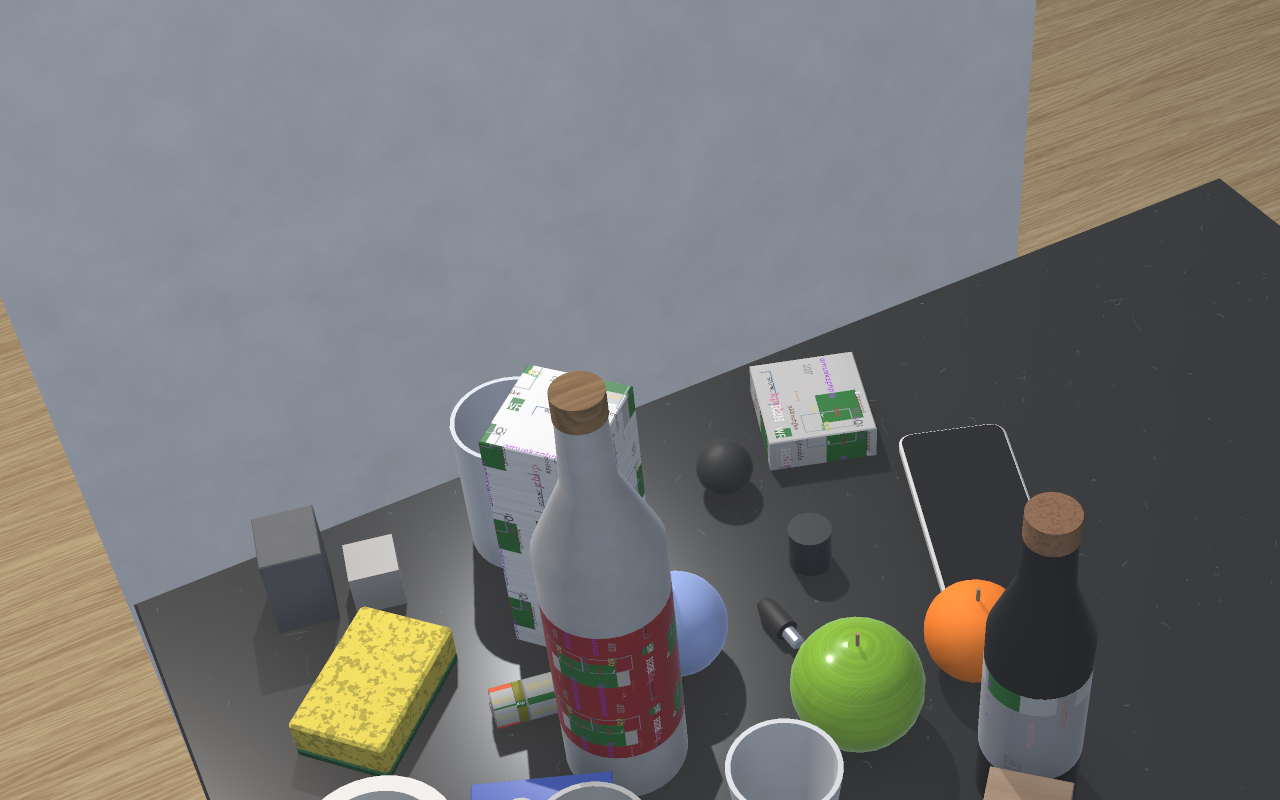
How far away from the viewer does the cube at pixel (374,573) sit (millimetres)? -> 1222 millimeters
Please report the distance between the lens and the sponge at pixel (374,692). Report lengths in millimetres. -> 1154 millimeters
how far the cube at pixel (374,573) from the plug at pixel (779,622)
Report lengths in millimetres. -> 268 millimeters
